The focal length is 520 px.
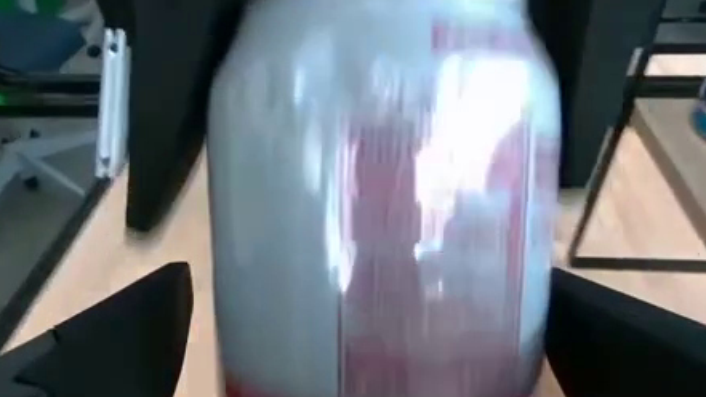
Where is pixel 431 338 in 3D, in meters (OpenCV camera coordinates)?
(0.012, 0.021, 0.079)

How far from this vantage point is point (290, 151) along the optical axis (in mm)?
79

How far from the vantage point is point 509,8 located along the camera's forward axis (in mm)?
82

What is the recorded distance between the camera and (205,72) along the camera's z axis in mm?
89

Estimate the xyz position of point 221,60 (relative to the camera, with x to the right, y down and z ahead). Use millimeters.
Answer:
(-23, -24, 90)

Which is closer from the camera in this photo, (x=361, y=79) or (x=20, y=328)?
(x=361, y=79)

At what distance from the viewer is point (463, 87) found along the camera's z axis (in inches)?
3.01

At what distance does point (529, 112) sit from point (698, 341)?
0.129 ft

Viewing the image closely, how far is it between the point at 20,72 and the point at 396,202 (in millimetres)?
749

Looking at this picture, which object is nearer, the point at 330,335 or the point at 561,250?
the point at 330,335

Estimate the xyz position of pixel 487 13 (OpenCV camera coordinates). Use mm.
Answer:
(20, -28, 80)

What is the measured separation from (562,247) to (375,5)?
398mm

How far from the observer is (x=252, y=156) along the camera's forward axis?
0.269 ft

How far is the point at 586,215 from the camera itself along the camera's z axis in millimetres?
451

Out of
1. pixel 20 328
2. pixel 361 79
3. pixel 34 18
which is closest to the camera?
pixel 361 79

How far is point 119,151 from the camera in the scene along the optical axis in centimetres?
53.3

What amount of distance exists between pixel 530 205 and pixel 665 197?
0.474 meters

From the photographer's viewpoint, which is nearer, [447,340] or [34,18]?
[447,340]

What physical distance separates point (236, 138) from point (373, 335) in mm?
38

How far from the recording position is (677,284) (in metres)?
0.406

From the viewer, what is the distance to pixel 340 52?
77 mm

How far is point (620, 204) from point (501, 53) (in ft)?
1.486

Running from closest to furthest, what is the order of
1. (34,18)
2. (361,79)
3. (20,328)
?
(361,79) < (20,328) < (34,18)
